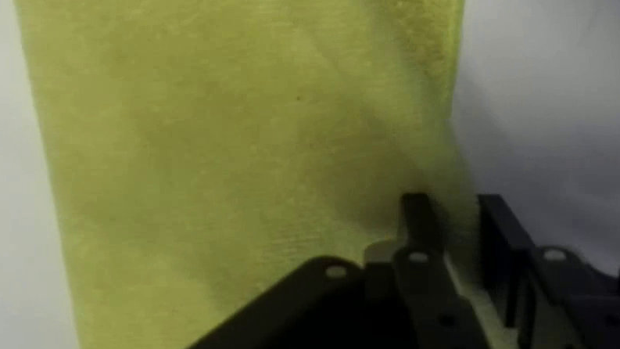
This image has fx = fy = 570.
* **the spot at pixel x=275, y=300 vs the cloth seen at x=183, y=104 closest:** spot at pixel x=275, y=300
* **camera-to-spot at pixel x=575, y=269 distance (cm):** 12.1
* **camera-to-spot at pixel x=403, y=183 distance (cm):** 16.9
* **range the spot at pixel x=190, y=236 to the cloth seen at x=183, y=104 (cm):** 4.2
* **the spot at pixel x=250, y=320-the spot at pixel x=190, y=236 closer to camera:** spot at pixel x=250, y=320
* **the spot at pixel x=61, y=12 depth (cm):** 16.7
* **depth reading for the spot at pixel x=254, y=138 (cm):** 17.3
